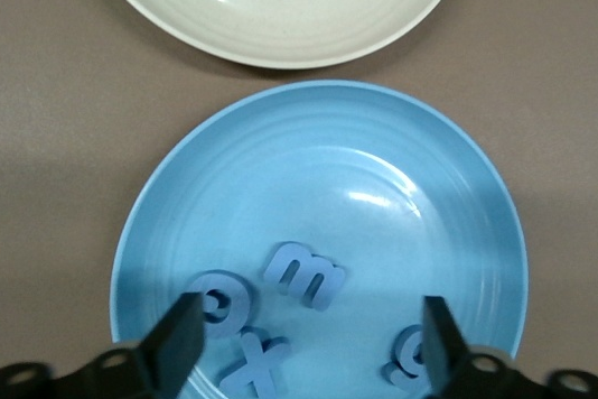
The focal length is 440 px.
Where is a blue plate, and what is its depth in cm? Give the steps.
Location: (315, 124)
Endpoints: (117, 251), (525, 251)
Size in pixels = 525 - 117 = 408 px
Real size ≈ 19.2 cm
Depth = focal length * real size / size in pixels = 440 * 19.2 / 408 = 20.7 cm
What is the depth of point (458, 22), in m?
0.24
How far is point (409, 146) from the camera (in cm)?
22.4
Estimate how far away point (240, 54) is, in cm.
19.9
